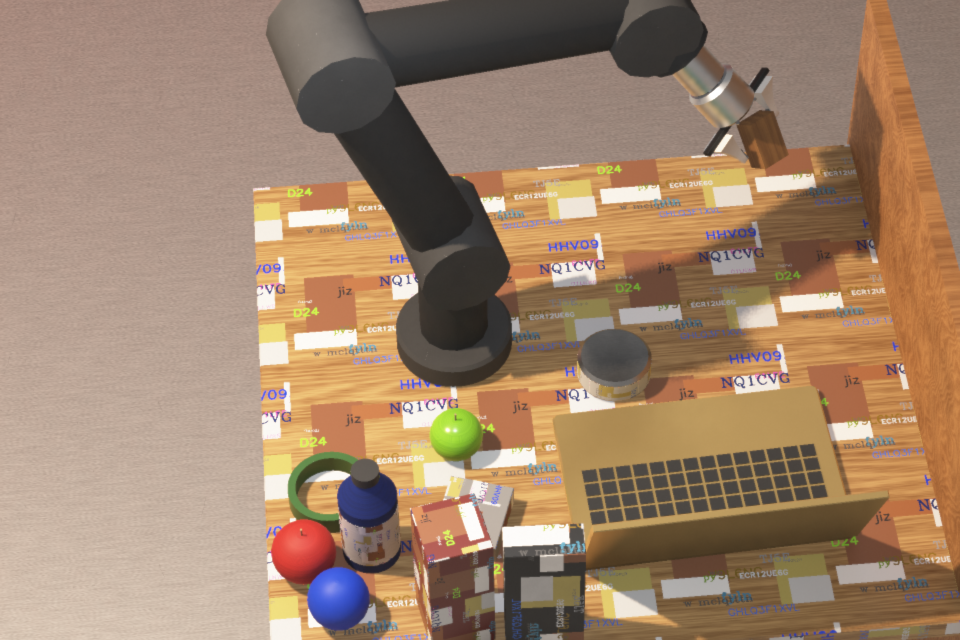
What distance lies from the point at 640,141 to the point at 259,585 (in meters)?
1.01

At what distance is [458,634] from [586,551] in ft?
0.53

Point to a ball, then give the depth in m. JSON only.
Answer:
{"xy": [338, 599], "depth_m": 2.658}

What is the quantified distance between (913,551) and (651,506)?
11.37 inches

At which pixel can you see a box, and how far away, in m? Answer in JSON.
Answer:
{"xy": [544, 582], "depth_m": 2.591}

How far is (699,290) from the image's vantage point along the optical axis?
9.831 feet

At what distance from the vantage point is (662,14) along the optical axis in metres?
2.69

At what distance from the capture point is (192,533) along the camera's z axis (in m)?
3.58

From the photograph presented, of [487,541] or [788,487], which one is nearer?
[487,541]

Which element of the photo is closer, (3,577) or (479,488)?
(479,488)

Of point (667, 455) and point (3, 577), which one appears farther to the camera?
point (3, 577)

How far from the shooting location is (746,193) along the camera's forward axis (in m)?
3.09

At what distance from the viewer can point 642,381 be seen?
9.456 ft

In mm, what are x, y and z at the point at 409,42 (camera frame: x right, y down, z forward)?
(-71, -279, 2543)

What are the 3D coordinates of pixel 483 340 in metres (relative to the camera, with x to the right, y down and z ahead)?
(0.004, 0.024, 2.909)

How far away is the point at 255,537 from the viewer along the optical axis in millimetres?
3577

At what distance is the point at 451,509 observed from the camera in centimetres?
259.0

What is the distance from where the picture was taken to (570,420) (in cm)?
286.3

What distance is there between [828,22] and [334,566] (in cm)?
180.3
